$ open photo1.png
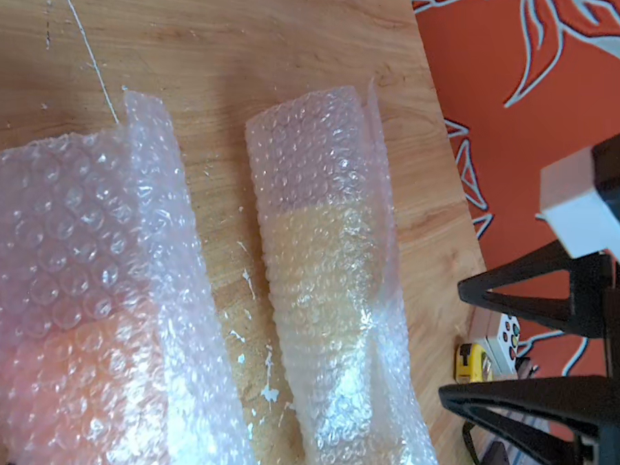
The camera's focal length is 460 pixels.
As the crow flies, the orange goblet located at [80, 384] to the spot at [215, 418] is 5.4 centimetres.
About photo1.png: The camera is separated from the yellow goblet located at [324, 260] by 30.2 centimetres.
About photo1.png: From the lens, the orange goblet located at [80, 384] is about 15.0 centimetres away.
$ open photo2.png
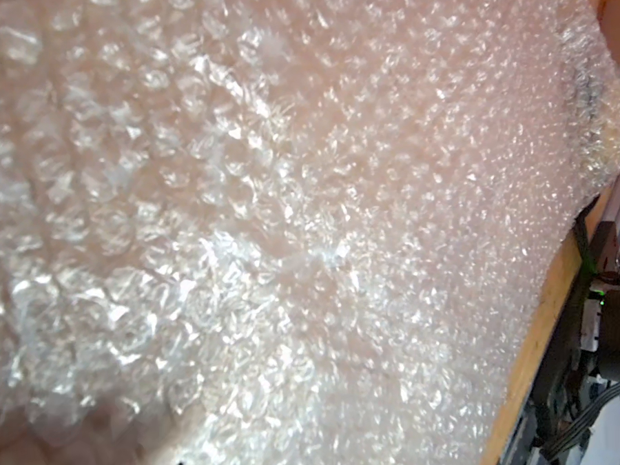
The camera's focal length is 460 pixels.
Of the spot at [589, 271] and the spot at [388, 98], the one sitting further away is the spot at [589, 271].
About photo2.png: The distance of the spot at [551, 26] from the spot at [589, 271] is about 17.7 centimetres.
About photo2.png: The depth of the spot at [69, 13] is 8.6 centimetres.
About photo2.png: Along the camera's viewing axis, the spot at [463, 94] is 21.3 centimetres out.
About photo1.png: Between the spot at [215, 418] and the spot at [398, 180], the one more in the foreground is the spot at [215, 418].
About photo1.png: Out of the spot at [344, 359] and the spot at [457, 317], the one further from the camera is the spot at [457, 317].
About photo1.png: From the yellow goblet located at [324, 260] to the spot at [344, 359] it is 6.2 centimetres.
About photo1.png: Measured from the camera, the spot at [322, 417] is 30.9 centimetres away.
